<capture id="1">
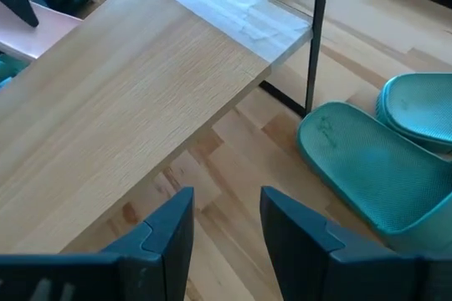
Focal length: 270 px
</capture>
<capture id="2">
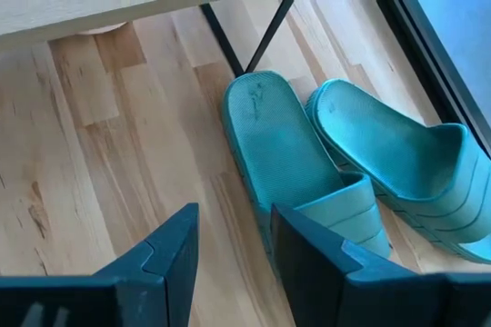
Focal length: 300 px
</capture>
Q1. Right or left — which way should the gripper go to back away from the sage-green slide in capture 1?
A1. left

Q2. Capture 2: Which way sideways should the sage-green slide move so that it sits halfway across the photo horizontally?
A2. left

